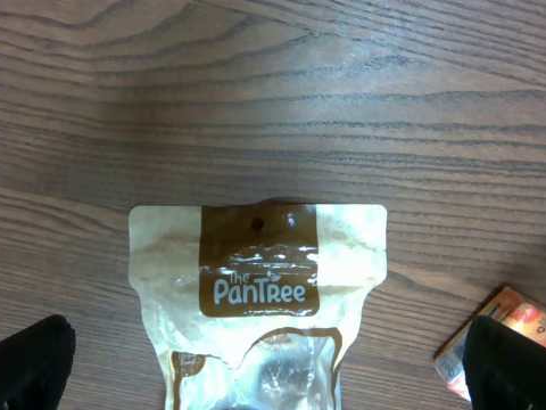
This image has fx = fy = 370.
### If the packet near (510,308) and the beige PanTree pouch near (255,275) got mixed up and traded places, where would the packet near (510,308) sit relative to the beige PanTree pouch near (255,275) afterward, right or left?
left

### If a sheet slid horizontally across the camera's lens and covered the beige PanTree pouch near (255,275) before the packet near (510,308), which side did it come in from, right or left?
left

